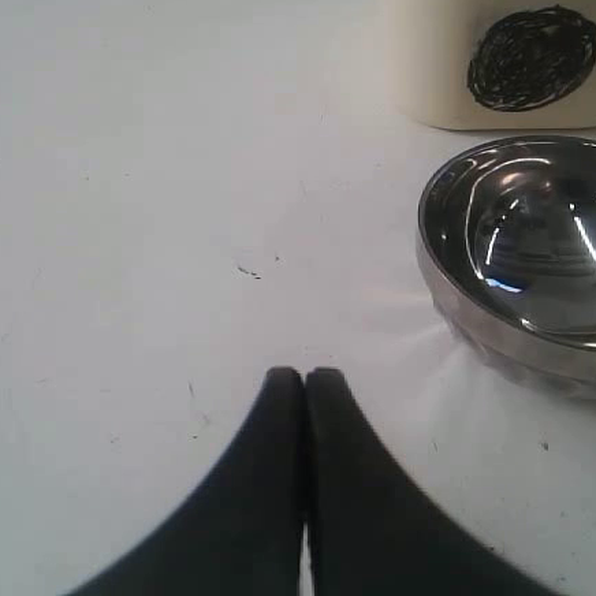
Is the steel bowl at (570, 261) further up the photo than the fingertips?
Yep

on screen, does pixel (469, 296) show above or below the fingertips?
Above

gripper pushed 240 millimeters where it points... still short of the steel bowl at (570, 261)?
Nope

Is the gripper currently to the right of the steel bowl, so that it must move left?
Nope

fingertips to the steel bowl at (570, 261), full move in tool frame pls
106 millimeters right; 29 millimeters down; 142 millimeters forward

